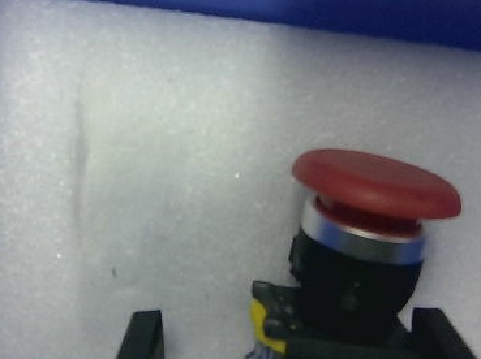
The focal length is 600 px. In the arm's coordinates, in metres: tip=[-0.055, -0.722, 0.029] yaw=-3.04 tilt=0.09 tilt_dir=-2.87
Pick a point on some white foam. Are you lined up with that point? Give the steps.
White foam: pixel (78, 199)
Going straight down, the gripper lands at: (285, 340)
Gap right in the picture ≈ -0.052 m
Gap up in the picture ≈ 0.040 m
Picture right, in the arm's axes = (cos(yaw), sin(yaw)) = (cos(-3.04), sin(-3.04)) = (-0.995, -0.101)
Picture up, in the arm's axes = (-sin(yaw), cos(yaw)) = (0.101, -0.995)
Move = gap right × picture right + gap up × picture up = -0.052 × (-0.995, -0.101) + 0.040 × (0.101, -0.995) = (0.056, -0.035) m
New position = tip + move = (-0.055, -0.722) + (0.056, -0.035) = (0.001, -0.757) m
Distance to move = √(0.056² + (-0.035)²) = 0.066 m
Lined up (within 0.02 m)? 0.066 ≥ 0.02, so no
